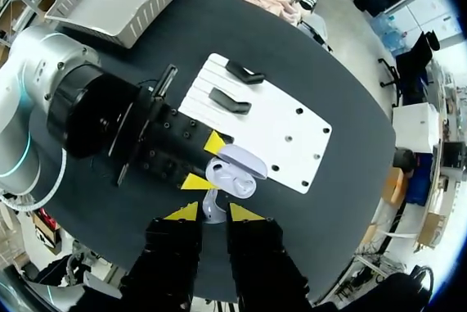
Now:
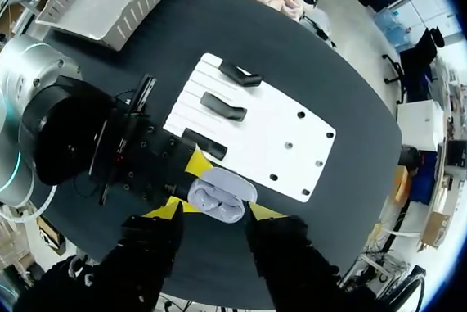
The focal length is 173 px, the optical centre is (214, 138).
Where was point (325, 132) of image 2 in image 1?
[322, 127]
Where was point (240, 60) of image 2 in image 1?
[243, 60]
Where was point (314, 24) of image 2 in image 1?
[311, 29]
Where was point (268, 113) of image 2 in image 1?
[269, 108]
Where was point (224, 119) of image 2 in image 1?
[229, 112]
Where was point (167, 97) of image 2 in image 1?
[177, 92]
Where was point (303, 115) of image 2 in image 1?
[301, 111]
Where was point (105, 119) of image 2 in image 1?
[131, 102]
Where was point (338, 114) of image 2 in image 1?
[334, 111]
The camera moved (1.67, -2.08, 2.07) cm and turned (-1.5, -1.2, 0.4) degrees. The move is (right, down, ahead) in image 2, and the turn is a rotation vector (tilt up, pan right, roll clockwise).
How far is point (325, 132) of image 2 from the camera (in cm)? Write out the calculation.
Match in image 1: (322, 127)
Lens distortion: too large to triangulate
Depth ≈ 28.8 cm
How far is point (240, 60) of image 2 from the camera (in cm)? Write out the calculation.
Match in image 1: (243, 60)
Lens distortion: too large to triangulate
Depth ≈ 28.4 cm
